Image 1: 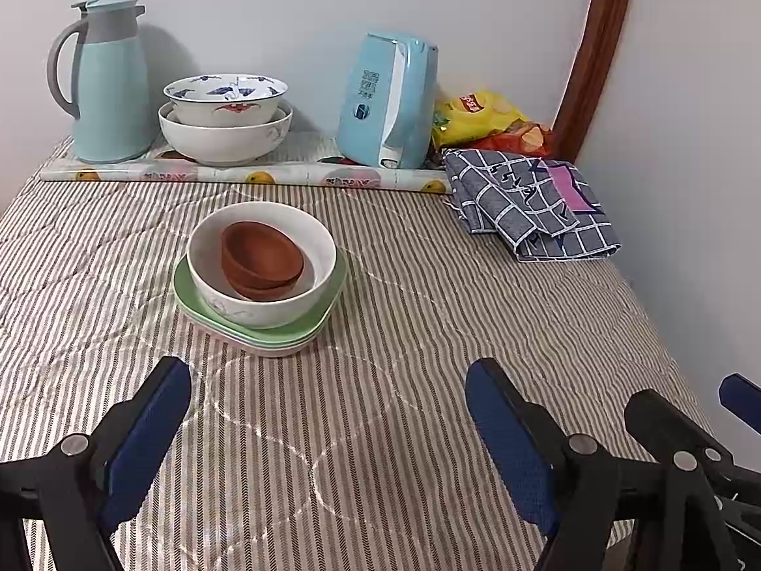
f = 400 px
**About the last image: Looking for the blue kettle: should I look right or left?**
left

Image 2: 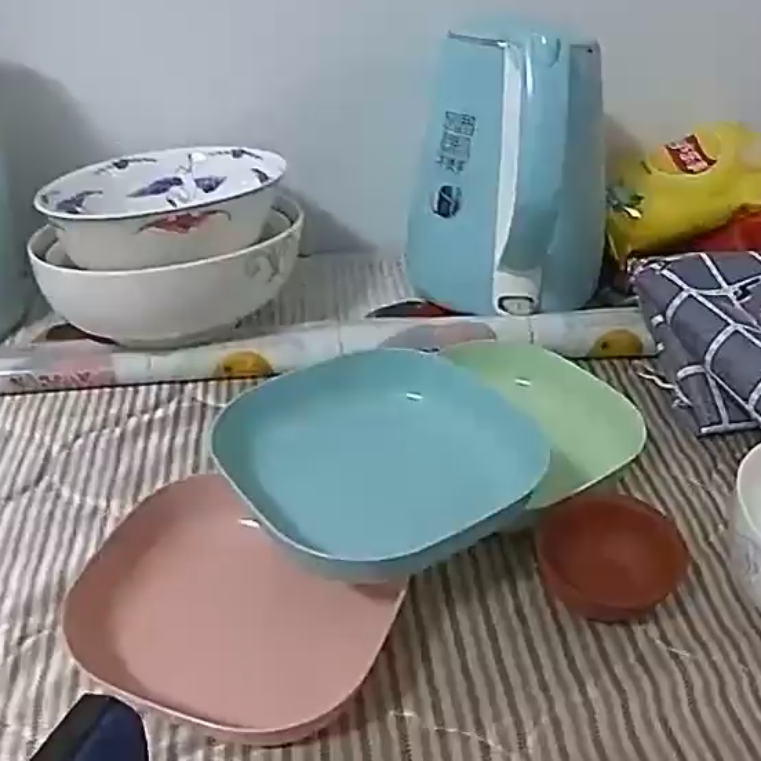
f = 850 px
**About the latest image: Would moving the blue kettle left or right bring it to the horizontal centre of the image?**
left

